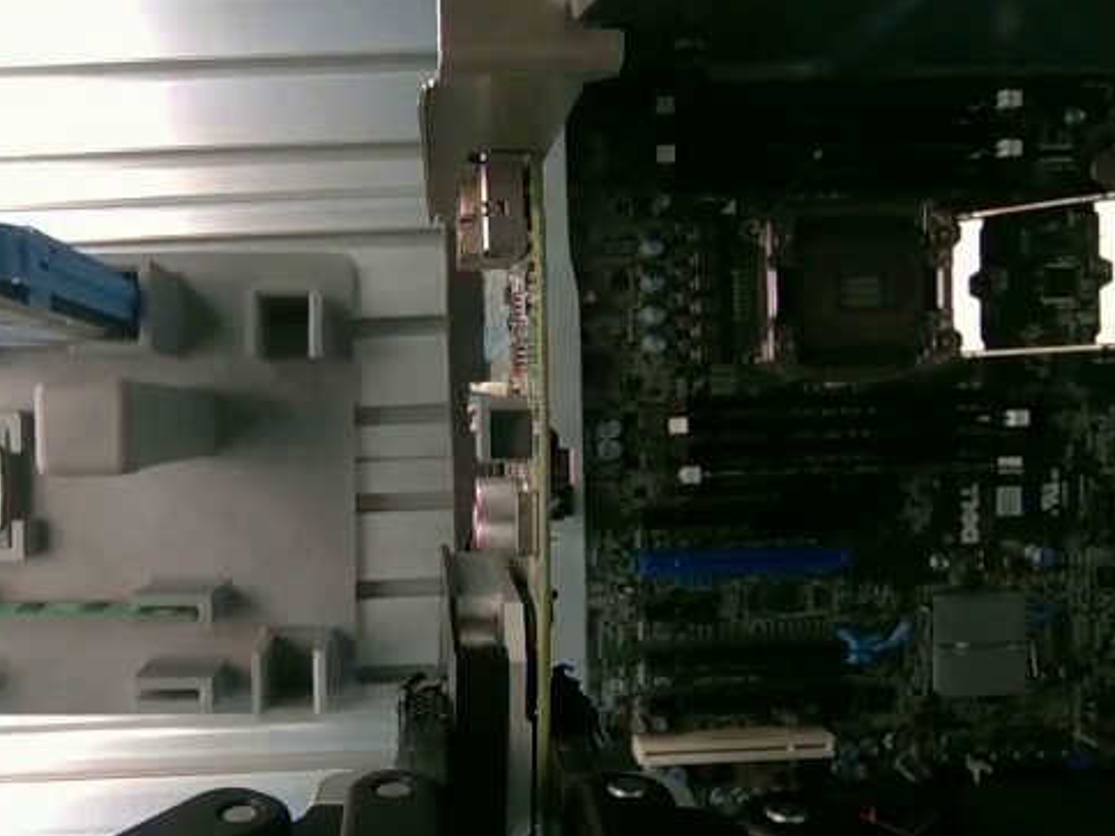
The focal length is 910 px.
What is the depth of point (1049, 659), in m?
0.407
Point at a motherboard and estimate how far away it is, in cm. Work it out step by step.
Pixel: (885, 466)
Opposite edges: (876, 87), (885, 776)
Apparent size = sqrt((885 - 876)**2 + (776 - 87)**2) = 689 px
Actual size ~ 30.5 cm
Distance from the camera = focal length * actual size / apparent size = 910 * 30.5 / 689 = 40.3 cm
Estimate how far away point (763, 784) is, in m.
0.404
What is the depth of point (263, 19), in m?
0.408
